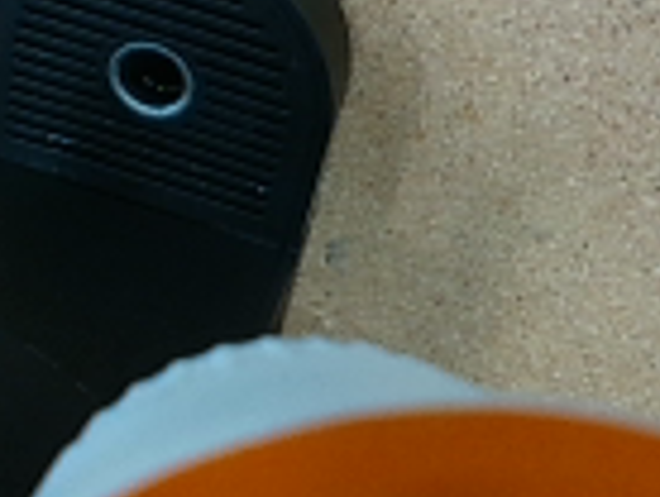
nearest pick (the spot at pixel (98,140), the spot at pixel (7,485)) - The spot at pixel (7,485).
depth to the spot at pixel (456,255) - 51.5 cm.
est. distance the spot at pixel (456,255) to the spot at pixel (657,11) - 11.9 cm.
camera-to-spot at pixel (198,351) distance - 44.8 cm.
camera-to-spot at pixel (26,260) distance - 46.0 cm.
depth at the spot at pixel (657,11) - 43.8 cm.
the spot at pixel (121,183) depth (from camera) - 48.9 cm.
